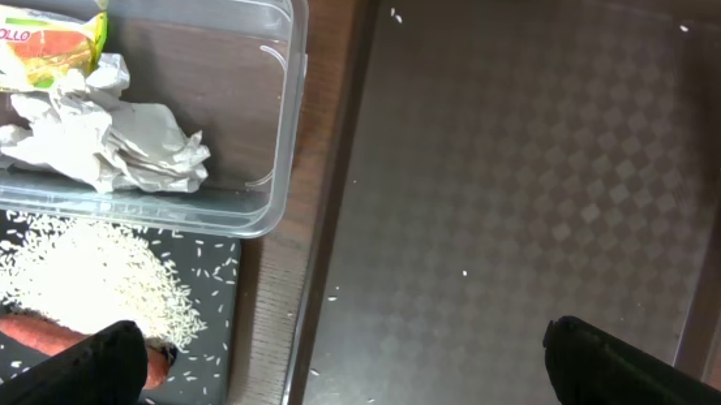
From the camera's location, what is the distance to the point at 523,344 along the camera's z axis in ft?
1.075

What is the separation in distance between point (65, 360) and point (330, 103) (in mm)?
253

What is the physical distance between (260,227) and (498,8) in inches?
8.83

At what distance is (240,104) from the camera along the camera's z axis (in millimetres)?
298

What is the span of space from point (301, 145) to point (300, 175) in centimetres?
2.2

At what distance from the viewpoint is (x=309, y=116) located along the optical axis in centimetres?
30.2

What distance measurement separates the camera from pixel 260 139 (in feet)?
0.988

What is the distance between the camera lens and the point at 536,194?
315mm

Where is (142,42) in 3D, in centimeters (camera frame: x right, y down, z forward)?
(-15.5, -11.4, 28.9)

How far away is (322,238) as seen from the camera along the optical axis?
312mm

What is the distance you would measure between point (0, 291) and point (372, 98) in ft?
1.023

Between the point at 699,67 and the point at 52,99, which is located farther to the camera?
the point at 699,67

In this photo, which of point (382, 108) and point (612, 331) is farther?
point (612, 331)

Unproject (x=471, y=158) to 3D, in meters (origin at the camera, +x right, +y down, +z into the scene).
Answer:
(0.080, -0.032, 0.310)

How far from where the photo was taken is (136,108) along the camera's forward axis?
27.0 cm

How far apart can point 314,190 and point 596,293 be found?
225 mm

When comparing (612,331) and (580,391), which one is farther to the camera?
(612,331)

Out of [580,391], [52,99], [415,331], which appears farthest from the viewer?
[415,331]

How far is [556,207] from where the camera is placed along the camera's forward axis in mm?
317

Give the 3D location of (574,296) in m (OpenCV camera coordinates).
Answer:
(0.160, 0.070, 0.325)

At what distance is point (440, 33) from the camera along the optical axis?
299mm

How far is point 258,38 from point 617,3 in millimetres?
255

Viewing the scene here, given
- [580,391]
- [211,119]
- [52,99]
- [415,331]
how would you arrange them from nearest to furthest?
[580,391] → [52,99] → [211,119] → [415,331]
